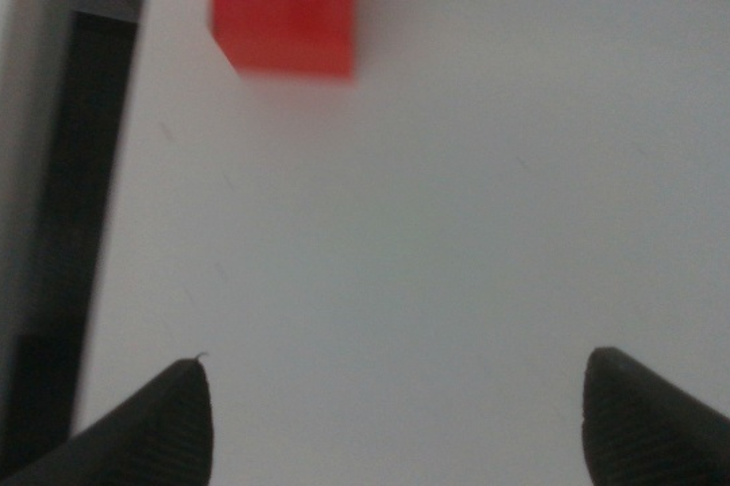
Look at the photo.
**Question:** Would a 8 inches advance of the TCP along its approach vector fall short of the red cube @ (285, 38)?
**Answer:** No.

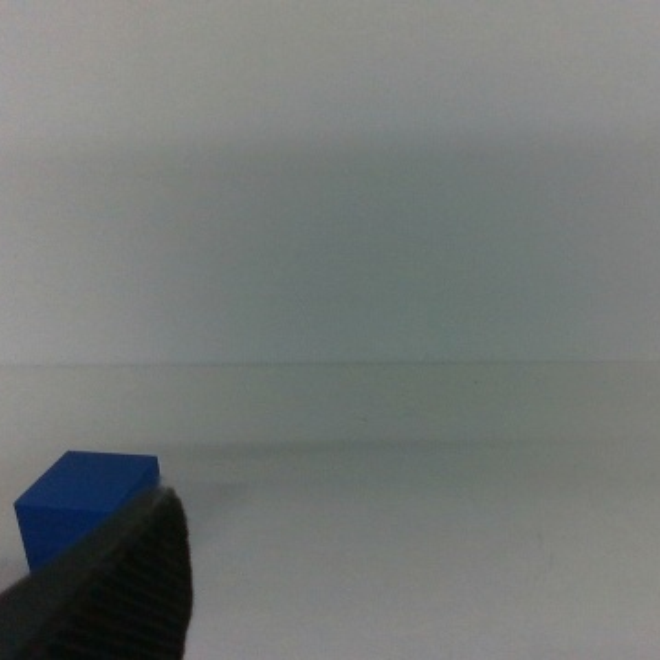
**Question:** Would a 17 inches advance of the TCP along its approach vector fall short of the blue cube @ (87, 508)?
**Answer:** No.

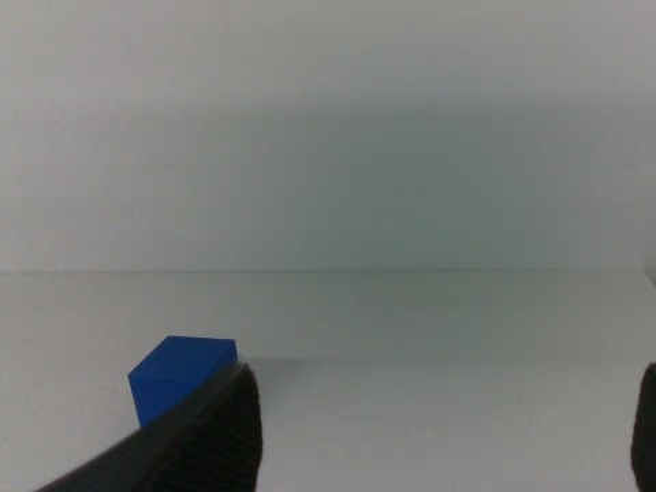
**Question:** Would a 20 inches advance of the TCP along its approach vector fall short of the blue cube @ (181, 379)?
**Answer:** No.

